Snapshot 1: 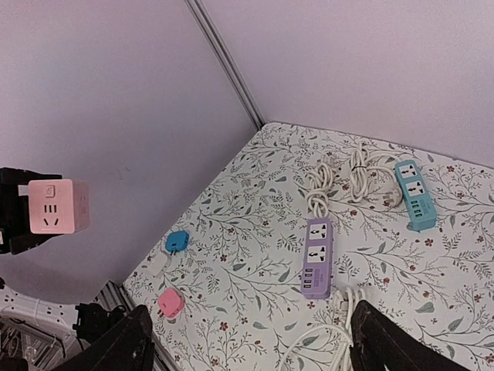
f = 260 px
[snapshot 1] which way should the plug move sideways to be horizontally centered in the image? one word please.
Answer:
Right
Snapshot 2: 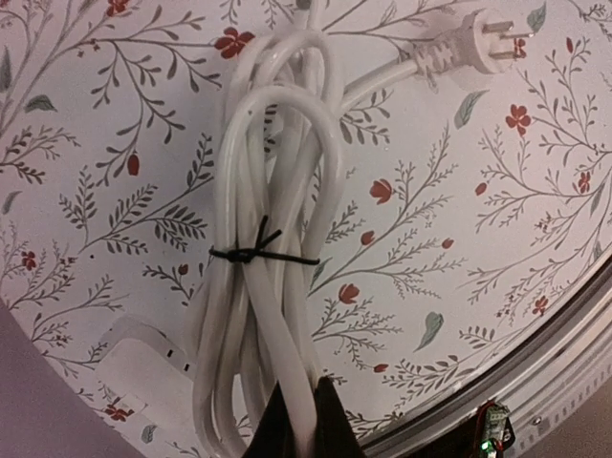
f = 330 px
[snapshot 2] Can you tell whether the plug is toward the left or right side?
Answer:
Right
